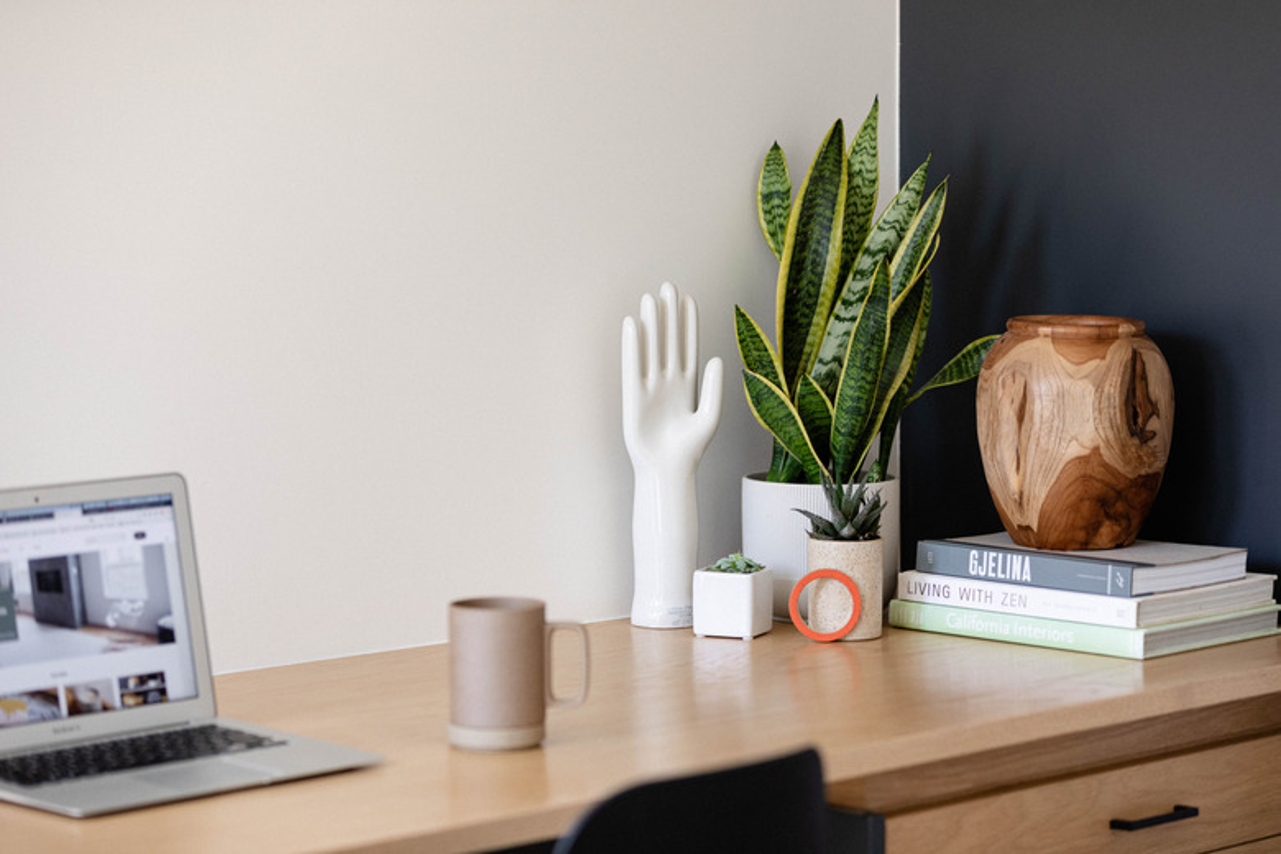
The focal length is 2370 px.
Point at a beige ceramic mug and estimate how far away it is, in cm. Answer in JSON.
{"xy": [505, 672], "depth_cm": 166.4}
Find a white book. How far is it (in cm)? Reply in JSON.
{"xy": [1086, 603], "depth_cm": 194.4}
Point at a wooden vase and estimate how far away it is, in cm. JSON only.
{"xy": [1074, 429], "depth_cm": 199.2}
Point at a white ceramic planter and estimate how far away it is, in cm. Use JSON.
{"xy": [792, 531], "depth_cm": 210.7}
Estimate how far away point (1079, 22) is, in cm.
215.9
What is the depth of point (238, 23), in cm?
191.6
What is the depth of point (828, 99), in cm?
228.3
